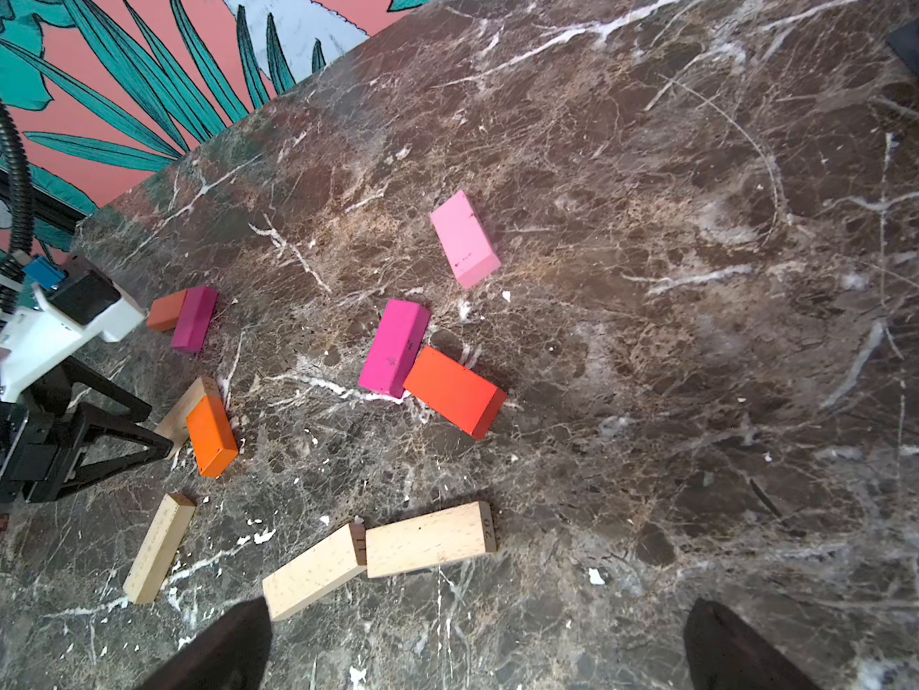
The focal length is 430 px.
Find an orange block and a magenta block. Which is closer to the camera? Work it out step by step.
Orange block: pixel (443, 385), depth: about 25.5 cm
Magenta block: pixel (202, 297), depth: about 41.5 cm
Compare the depths: 25.5 < 41.5
Closer: orange block
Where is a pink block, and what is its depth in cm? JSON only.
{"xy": [464, 242], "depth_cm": 28.0}
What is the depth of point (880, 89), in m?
0.21
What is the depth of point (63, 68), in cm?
51.0
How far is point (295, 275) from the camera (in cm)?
38.1
